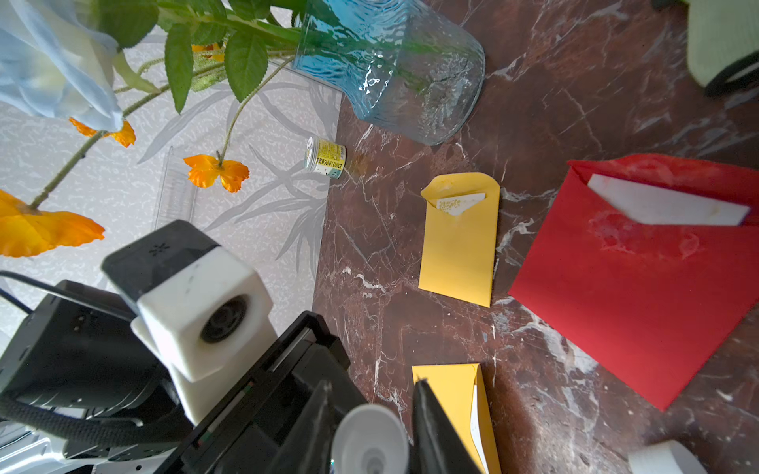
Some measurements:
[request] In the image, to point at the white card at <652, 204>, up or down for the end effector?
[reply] up
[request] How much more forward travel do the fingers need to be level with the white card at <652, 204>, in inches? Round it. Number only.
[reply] 4
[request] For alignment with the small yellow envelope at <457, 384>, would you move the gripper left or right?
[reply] right
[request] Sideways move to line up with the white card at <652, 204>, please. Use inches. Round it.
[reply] 7 to the right
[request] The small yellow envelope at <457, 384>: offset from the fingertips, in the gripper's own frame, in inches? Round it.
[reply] 3 to the right, 6 down, 5 forward
